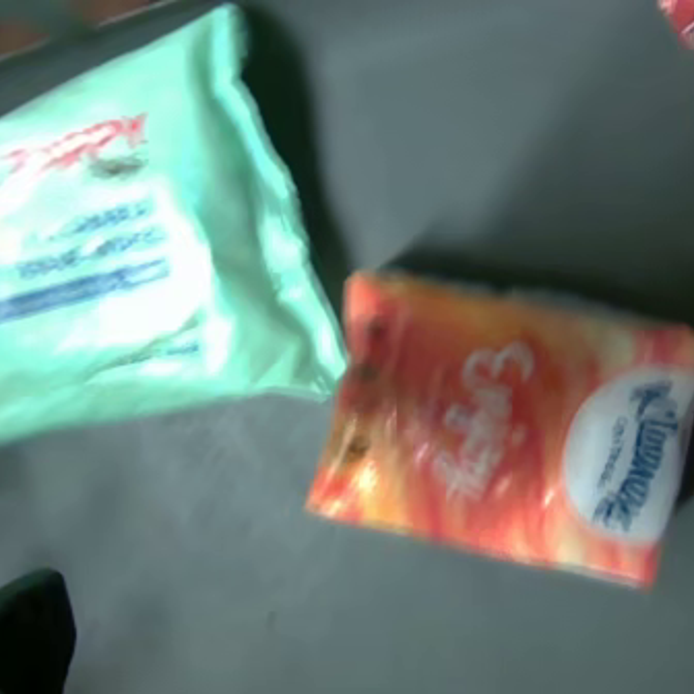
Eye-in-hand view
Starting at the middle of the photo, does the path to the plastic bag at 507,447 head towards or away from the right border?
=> towards
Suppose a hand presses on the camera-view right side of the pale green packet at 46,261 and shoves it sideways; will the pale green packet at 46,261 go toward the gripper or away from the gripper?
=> away from the gripper
